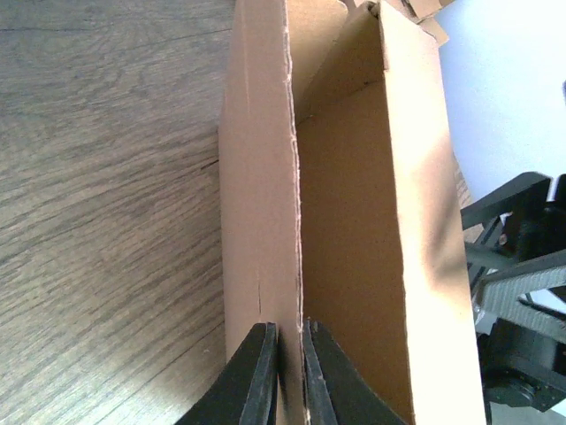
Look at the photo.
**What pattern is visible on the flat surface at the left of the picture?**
Wood grain

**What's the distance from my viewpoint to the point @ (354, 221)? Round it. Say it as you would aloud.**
Twenty-five centimetres.

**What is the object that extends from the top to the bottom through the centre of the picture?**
An open cardboard box

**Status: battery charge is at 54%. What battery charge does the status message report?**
The reported battery charge is 54%.

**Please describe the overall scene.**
An open brown cardboard box is seen up close on a grey-brown wood-grain surface. Black gripper fingers are visible at the bottom edge, close to one wall of the box. Black and grey mechanical parts appear at the right, with a pale surface behind them.

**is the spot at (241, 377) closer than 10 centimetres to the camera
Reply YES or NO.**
YES.

